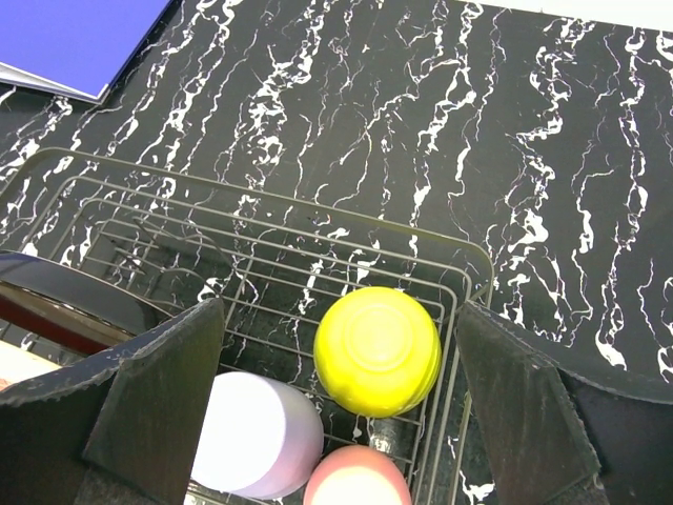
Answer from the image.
Input: What's the depth of pixel x=328, y=140 in this frame? Round it.
Output: 50 centimeters
Input: Estimate depth: pixel x=202, y=104. Round it.
Output: 53 centimeters
Input: I need to know: is pixel x=613, y=237 nearer the camera than pixel x=607, y=473 is? (yes/no)
Output: no
Input: how far away is pixel x=463, y=126 from the camera in this shot
Round it.
Output: 50 centimeters
Input: Can you tell if pixel x=130, y=401 is closer to the camera than pixel x=96, y=243? (yes/no)
Output: yes
